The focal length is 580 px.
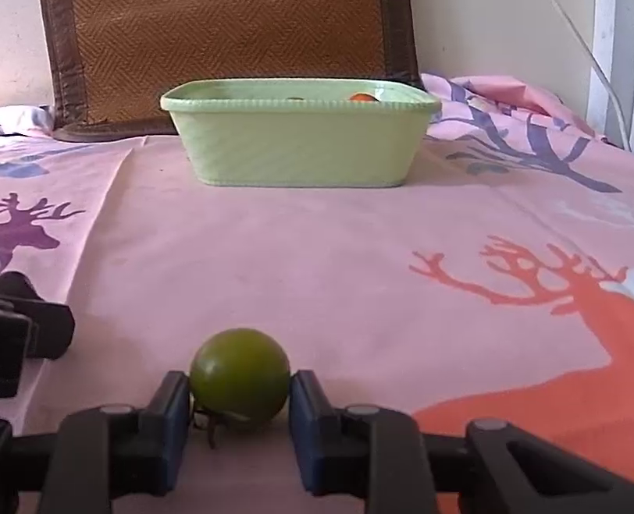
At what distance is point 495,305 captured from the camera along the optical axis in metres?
0.227

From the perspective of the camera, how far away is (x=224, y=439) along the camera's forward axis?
14.1 cm

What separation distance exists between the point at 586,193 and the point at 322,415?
0.322m

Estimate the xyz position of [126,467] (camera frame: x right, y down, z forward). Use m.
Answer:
(-0.031, 0.035, 0.089)

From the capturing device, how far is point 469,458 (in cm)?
8.9

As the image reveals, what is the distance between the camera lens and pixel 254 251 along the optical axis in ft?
0.863

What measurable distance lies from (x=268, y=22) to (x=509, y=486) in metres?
0.566

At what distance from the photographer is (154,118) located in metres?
0.576

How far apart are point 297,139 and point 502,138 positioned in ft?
0.867

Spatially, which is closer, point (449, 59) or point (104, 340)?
point (104, 340)

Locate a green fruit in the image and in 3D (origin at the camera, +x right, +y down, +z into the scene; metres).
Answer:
(240, 383), at (-0.018, 0.030, 0.135)

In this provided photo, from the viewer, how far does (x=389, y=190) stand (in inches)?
13.74

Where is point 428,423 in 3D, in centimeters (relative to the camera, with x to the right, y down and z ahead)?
(3.4, 4.9, 16.8)

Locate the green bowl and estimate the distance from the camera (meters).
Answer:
(301, 145), 0.334 meters

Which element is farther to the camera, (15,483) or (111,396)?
(111,396)

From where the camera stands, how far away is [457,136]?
514mm

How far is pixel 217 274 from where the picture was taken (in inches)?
9.42

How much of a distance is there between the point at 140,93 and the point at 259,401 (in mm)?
514

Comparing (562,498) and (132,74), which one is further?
(132,74)
